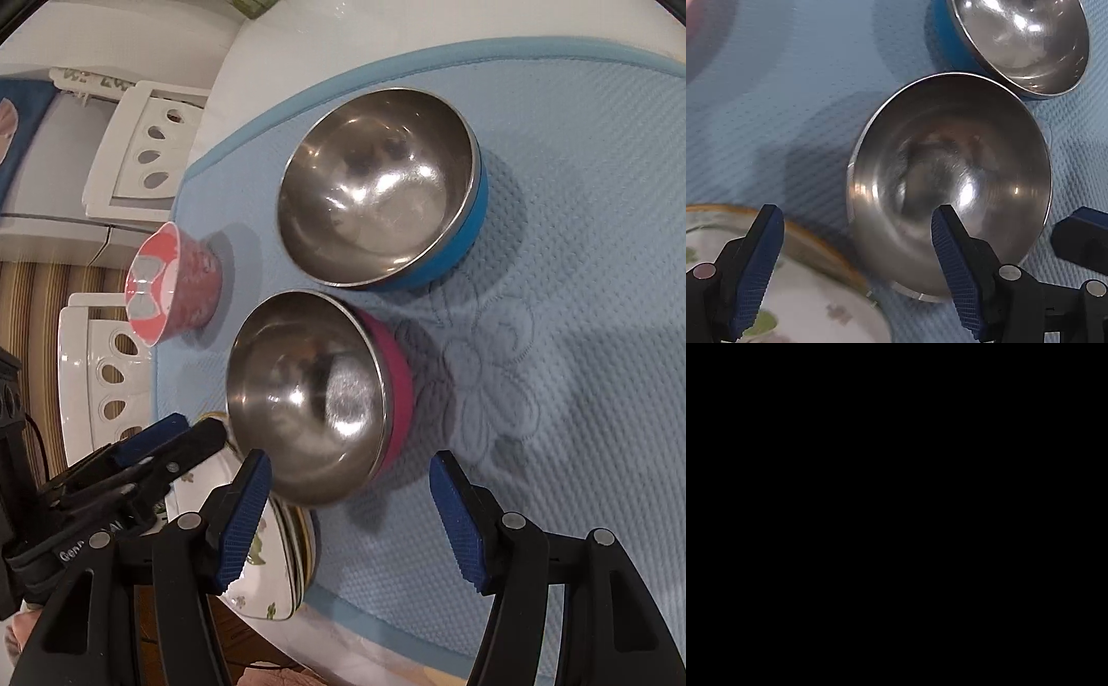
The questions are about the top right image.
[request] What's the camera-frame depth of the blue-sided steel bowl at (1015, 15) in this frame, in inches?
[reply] About 8.4 in
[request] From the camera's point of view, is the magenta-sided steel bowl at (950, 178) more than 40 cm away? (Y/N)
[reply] N
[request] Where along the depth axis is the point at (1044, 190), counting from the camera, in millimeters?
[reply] About 184 mm
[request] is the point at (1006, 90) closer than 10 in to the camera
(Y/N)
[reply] Y
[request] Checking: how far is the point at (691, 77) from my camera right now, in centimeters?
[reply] About 17.4 cm
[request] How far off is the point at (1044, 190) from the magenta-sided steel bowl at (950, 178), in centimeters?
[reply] About 6.3 cm
